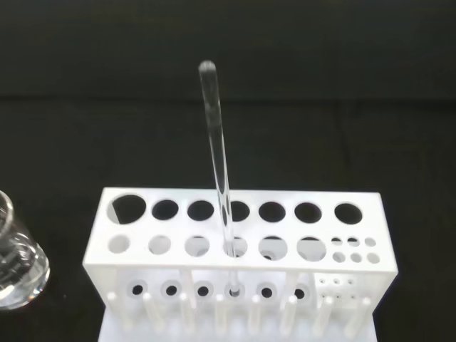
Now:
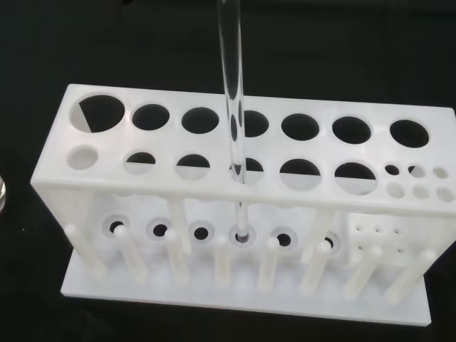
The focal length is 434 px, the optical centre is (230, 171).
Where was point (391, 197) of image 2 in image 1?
[336, 262]
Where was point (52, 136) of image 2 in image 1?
[95, 228]
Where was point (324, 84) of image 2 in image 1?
[292, 163]
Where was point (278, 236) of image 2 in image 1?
[262, 290]
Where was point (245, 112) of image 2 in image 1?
[231, 203]
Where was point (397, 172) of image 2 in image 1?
[340, 243]
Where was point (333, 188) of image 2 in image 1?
[296, 257]
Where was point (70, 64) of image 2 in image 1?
[91, 156]
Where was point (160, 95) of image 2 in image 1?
[171, 192]
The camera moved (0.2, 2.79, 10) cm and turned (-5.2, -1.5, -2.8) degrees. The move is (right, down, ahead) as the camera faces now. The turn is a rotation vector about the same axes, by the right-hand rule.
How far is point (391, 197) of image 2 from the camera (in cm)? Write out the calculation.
Same point in image 1: (336, 262)
Lens distortion: small
Corrected for the turn = (336, 262) rotated by (5.2, 1.5, 2.8) degrees = (343, 227)
Parallax in x = 343 - 391 = -48 px
Pixels from centre = 343 - 230 = 113 px
Depth = (focal length × move right - pixels from centre × move ahead) / parallax = (434 × 0.2 - 113 × 10) / (-48) = (86.8 - 1130) / (-48) = -1043.2 / (-48) = 21.7 cm
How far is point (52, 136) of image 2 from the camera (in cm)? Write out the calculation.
Same point in image 1: (95, 228)
Lens distortion: small
Corrected for the turn = (95, 228) rotated by (5.2, 1.5, 2.8) degrees = (107, 182)
Parallax in x = 107 - 52 = 55 px
Pixels from centre = 107 - 230 = -123 px
Depth = (focal length × move right - pixels from centre × move ahead) / parallax = (434 × 0.2 - (-123) × 10) / 55 = (86.8 - (-1230)) / 55 = 1316.8 / 55 = 23.9 cm
